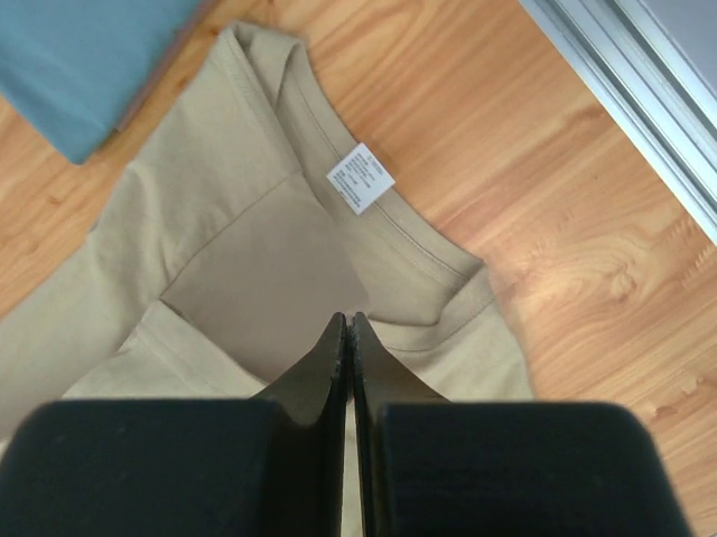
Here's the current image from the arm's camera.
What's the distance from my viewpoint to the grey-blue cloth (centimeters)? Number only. 24.6
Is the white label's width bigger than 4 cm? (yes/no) No.
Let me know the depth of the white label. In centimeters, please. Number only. 26.0
